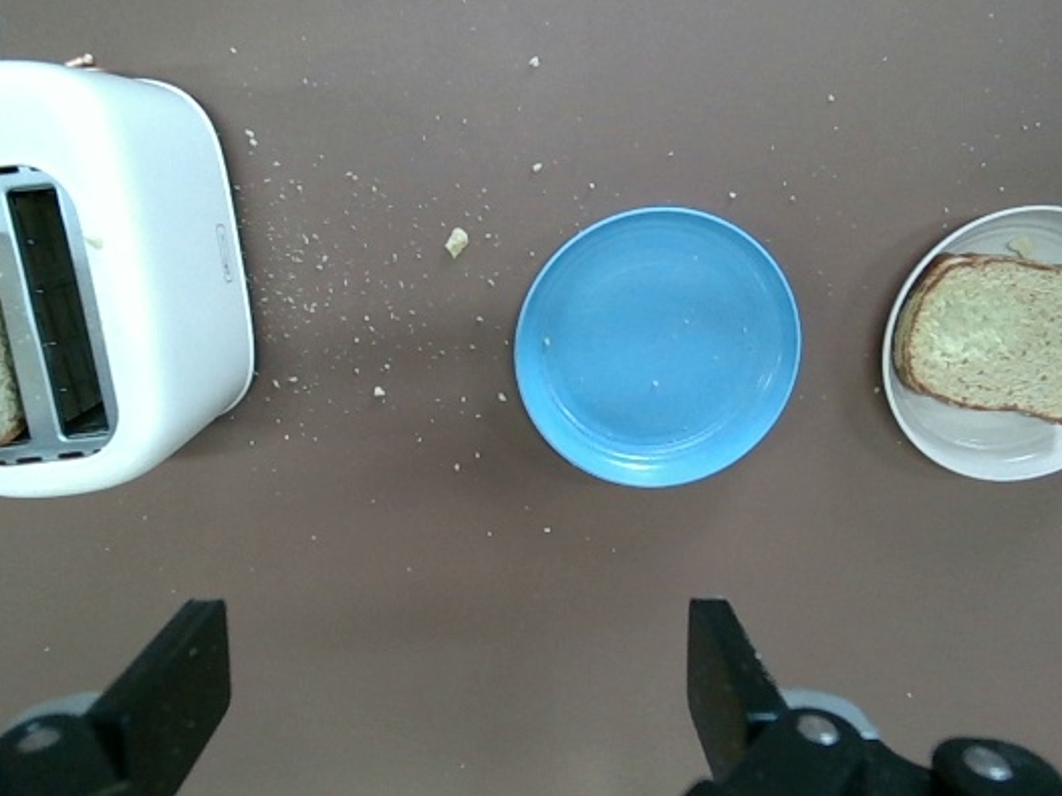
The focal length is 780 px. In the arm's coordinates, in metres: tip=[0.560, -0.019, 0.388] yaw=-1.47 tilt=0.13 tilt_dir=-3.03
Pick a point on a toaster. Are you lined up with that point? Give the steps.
Toaster: at (140, 230)
Going straight down, the gripper lands at: (494, 285)
Error right in the picture ~ -0.175 m
Error up in the picture ~ 0.059 m
Picture right, in the arm's axes = (cos(yaw), sin(yaw)) = (cos(-1.47), sin(-1.47)) = (0.101, -0.995)
Picture up, in the arm's axes = (-sin(yaw), cos(yaw)) = (0.995, 0.101)
Move = error right * picture right + error up * picture up = -0.175 * (0.101, -0.995) + 0.059 * (0.995, 0.101) = (0.041, 0.180) m
Goal = tip + move = (0.560, -0.019) + (0.041, 0.180) = (0.601, 0.161) m
Distance to move = sqrt(0.041**2 + 0.180**2) = 0.185 m
Lined up (within 0.02 m)? 0.185 >= 0.02, so no
